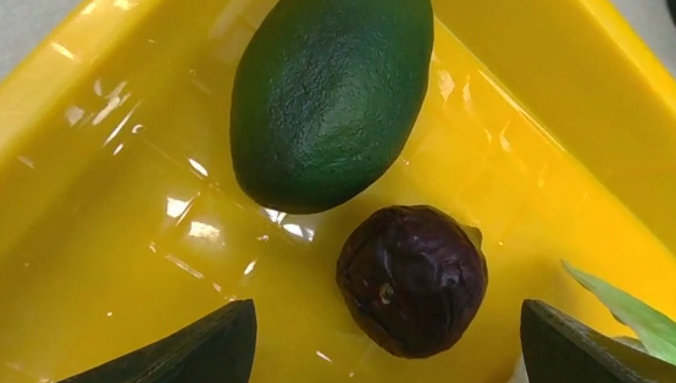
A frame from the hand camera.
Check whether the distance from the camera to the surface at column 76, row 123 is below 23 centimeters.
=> Yes.
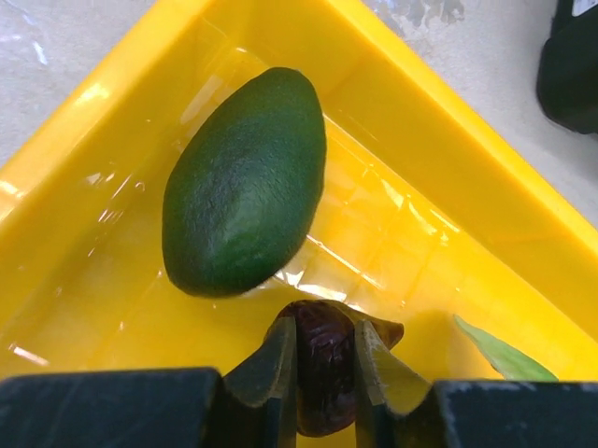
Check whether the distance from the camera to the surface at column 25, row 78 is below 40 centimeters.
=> Yes.
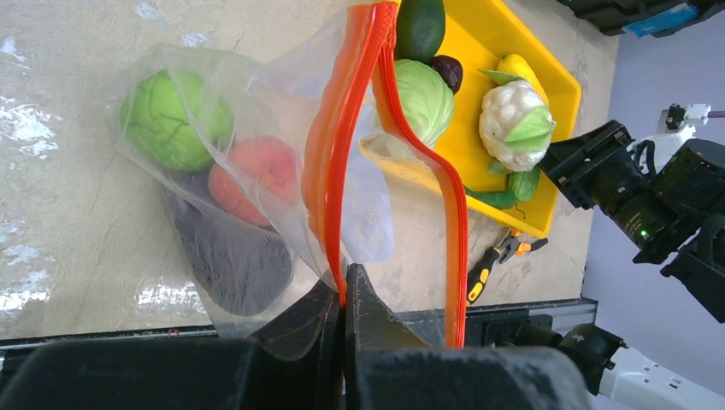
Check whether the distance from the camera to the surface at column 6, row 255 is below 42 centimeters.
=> Yes.
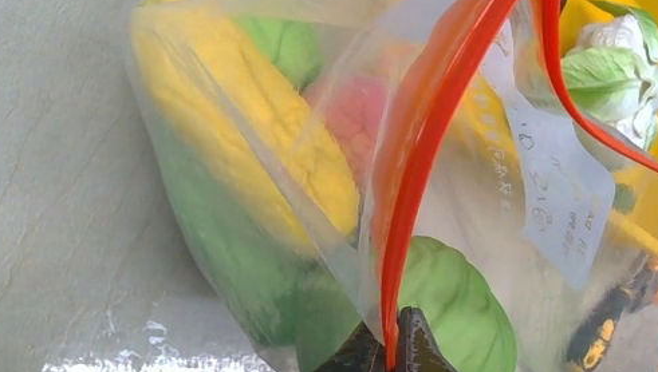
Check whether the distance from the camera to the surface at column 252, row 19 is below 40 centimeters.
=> Yes.
